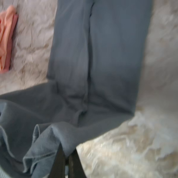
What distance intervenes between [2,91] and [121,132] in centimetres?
46.2

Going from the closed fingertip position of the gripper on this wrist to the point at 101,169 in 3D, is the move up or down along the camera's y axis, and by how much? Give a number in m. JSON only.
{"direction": "down", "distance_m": 0.101}

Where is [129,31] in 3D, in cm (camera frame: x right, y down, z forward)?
(7.6, -10.5, 21.6)

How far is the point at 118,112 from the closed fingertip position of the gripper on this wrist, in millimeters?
139

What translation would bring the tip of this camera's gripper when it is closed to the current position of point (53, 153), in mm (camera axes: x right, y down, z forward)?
(-14, 12, 4)

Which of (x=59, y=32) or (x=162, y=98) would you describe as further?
(x=59, y=32)

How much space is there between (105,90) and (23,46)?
0.337 meters

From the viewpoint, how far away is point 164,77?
19.5 cm

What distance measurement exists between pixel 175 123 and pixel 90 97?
0.136 m

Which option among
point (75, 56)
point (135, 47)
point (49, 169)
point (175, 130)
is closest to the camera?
point (49, 169)

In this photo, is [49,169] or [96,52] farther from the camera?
[96,52]

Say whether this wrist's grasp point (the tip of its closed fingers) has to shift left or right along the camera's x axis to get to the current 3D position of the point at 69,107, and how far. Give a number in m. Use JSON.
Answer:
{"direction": "left", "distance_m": 0.025}

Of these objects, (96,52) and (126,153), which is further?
(96,52)

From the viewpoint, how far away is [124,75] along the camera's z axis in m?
0.211

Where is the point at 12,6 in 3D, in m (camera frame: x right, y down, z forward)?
(-0.299, -0.307, 0.335)

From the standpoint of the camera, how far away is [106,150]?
212mm

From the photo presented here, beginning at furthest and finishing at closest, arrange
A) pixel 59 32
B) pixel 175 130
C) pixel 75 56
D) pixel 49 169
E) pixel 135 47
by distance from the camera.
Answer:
pixel 59 32
pixel 75 56
pixel 135 47
pixel 175 130
pixel 49 169

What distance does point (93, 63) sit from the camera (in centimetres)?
22.9

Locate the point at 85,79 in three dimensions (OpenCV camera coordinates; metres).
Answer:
(-0.010, -0.020, 0.225)

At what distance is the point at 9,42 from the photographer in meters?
0.343

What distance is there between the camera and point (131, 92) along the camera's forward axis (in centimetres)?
20.6

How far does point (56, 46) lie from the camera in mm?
268

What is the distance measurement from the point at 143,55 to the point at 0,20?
1.594 ft

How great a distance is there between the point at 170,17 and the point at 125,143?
0.706ft

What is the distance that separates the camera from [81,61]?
23.4 centimetres

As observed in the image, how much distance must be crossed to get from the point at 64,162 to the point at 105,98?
0.523 feet

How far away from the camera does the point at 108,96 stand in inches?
8.42
